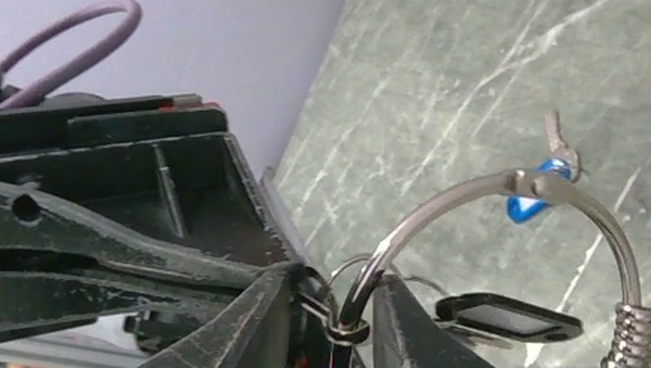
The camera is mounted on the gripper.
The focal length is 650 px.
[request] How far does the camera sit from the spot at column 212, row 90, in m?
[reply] 0.759 m
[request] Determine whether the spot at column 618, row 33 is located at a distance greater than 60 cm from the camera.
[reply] no
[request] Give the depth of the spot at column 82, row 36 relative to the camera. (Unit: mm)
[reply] 702 mm
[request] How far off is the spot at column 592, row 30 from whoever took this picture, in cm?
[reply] 35.3 cm
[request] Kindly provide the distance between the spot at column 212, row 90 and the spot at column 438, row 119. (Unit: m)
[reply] 0.358 m
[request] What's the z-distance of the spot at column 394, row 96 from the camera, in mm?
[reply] 558 mm
